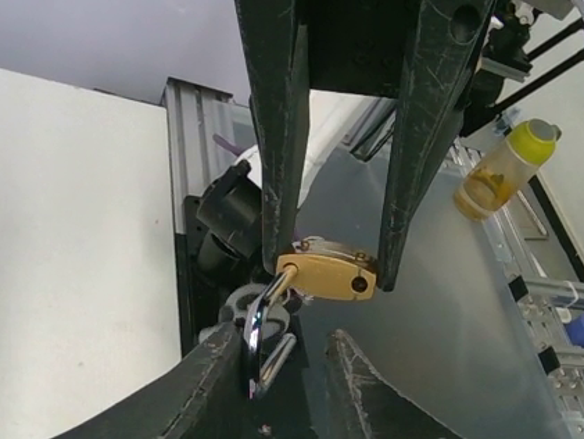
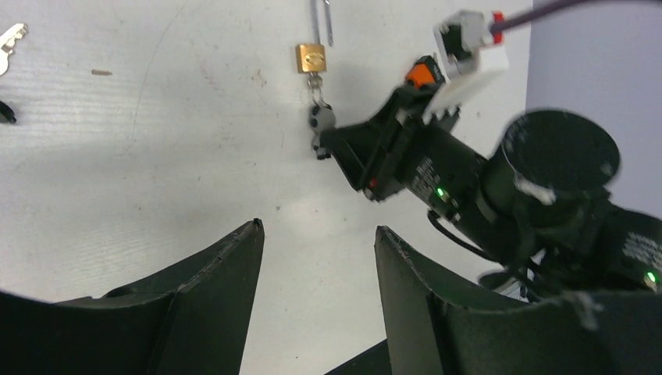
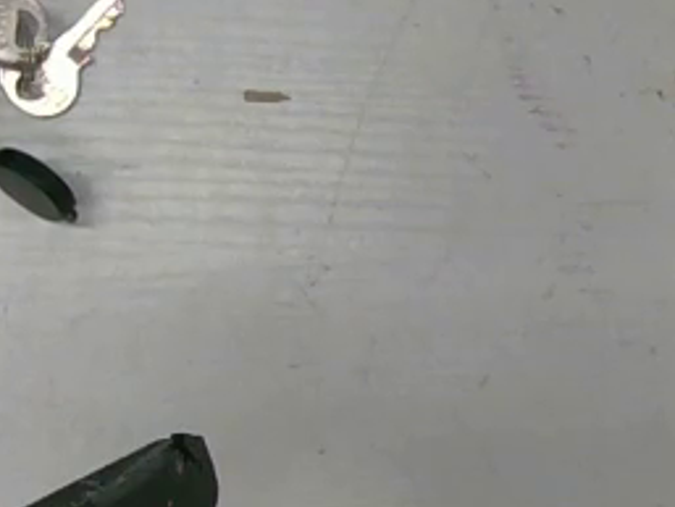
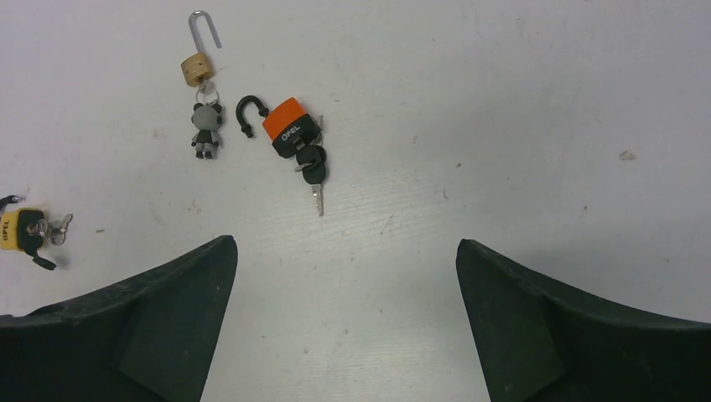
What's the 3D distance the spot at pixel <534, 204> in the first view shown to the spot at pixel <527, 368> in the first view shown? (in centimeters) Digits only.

213.0

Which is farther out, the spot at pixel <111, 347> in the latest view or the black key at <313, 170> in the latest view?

black key at <313, 170> in the latest view

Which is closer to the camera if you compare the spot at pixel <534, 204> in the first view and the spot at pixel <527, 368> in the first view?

spot at pixel <527, 368> in the first view

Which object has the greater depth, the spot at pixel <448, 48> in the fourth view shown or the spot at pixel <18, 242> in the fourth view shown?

spot at pixel <18, 242> in the fourth view shown

